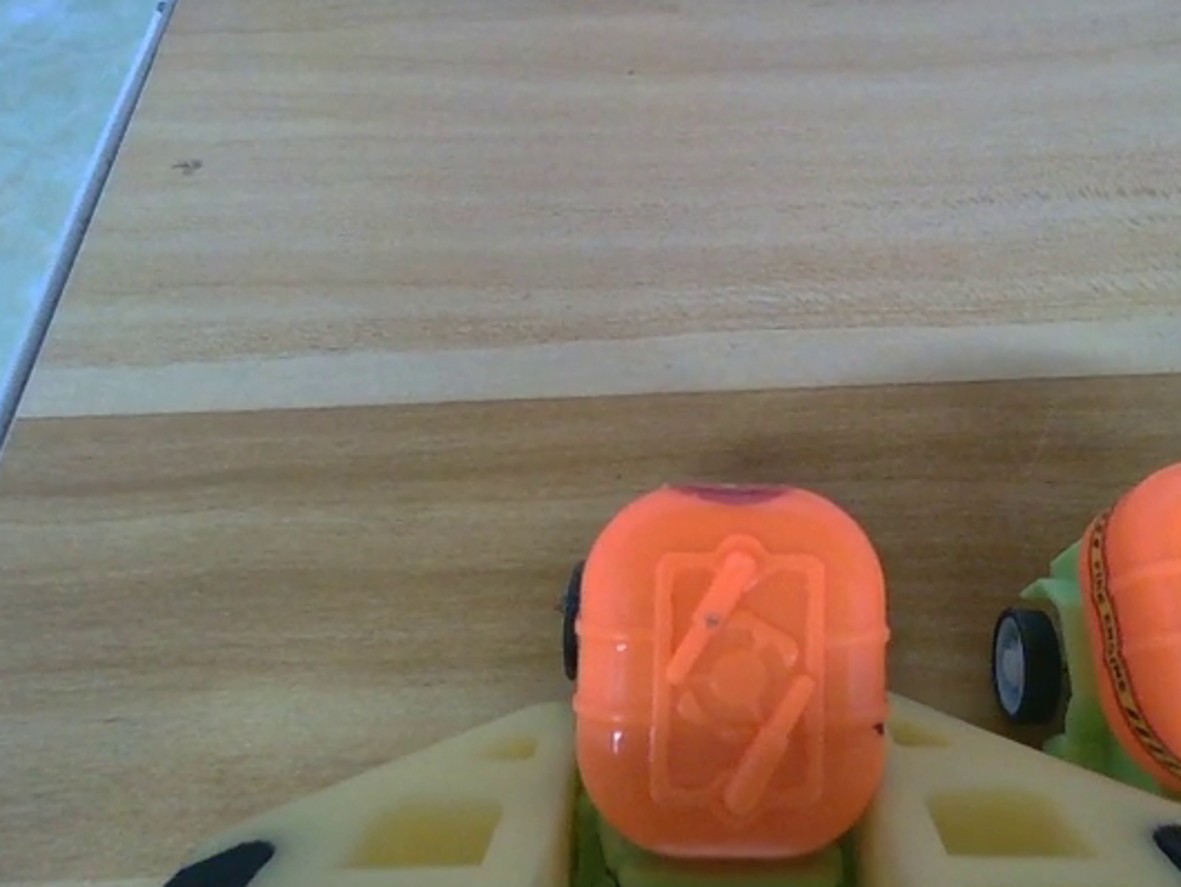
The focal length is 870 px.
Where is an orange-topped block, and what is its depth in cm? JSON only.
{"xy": [729, 689], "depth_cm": 6.3}
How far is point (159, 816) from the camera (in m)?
0.101
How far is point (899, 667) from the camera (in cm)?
10.6
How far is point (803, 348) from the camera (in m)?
0.128
